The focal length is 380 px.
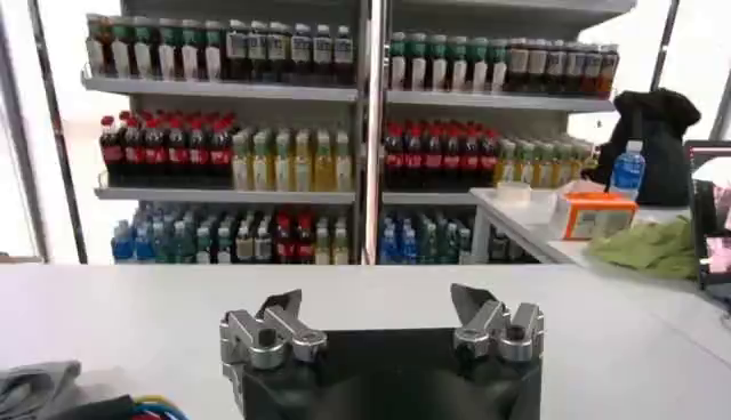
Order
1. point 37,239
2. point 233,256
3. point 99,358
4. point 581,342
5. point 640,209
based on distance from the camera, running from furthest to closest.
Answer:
point 37,239 > point 233,256 > point 640,209 > point 581,342 > point 99,358

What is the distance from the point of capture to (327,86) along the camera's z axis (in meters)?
1.302

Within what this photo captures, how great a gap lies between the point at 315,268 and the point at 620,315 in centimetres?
46.1

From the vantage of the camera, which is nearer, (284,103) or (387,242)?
(387,242)

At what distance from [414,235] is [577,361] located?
1009mm

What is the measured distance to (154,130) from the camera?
4.166 feet

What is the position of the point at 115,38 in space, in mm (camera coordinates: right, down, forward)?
(-817, -574, 1202)

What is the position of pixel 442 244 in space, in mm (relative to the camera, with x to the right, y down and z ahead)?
(281, 107, 1464)

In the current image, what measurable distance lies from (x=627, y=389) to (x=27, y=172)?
242.2 centimetres

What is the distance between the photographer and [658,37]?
5.917 feet

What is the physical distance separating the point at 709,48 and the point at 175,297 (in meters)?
2.694

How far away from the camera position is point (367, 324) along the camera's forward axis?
0.485 metres

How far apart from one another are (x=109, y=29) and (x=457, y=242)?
139.6 cm

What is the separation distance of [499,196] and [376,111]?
45.8 cm

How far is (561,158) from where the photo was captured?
4.698 feet

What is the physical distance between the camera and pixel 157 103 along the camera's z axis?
1518mm

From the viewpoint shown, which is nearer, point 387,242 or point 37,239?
point 387,242

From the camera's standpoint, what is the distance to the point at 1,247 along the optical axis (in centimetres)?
193.6

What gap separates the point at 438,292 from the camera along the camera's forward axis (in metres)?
0.574

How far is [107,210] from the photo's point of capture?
6.322 ft

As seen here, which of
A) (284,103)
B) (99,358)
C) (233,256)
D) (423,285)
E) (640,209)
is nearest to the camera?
(99,358)

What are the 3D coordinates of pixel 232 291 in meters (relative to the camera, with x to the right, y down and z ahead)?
(-0.198, 0.107, 0.544)

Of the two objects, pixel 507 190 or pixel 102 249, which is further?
pixel 102 249
